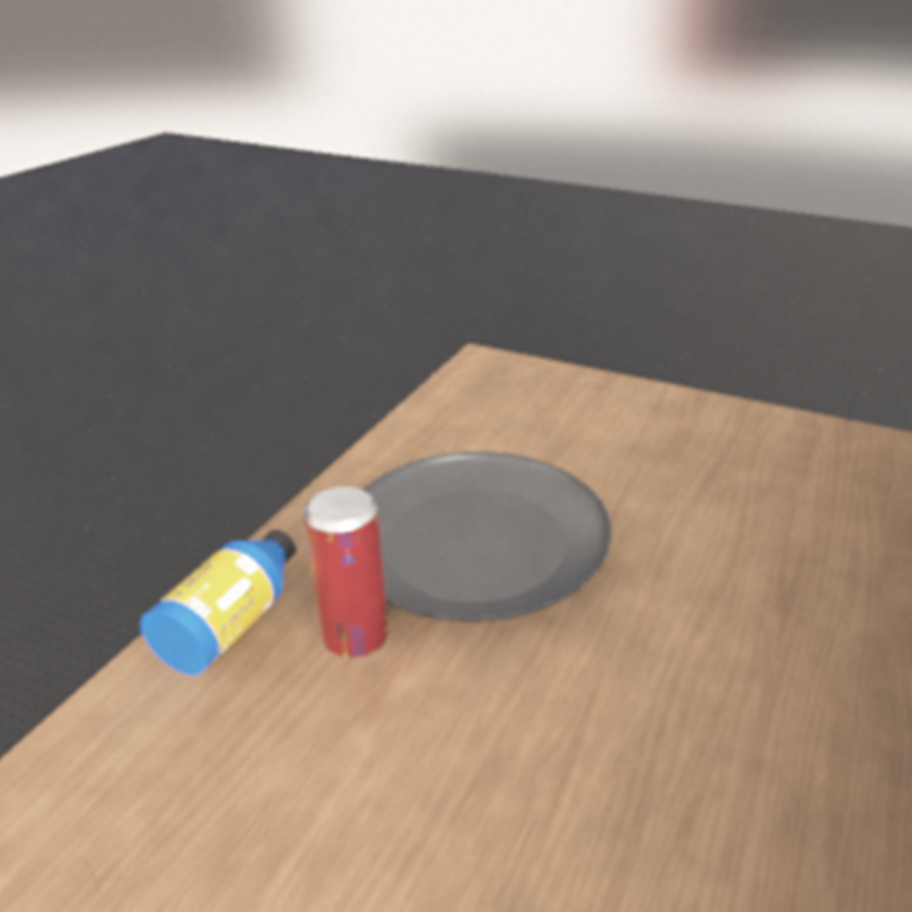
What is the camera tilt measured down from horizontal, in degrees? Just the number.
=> 33
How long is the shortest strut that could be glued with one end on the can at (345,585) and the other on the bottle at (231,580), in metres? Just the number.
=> 0.045
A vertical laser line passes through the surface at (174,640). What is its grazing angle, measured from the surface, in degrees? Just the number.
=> 0
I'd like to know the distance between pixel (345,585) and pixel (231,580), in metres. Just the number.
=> 0.103
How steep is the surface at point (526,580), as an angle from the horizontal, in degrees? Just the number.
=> 2
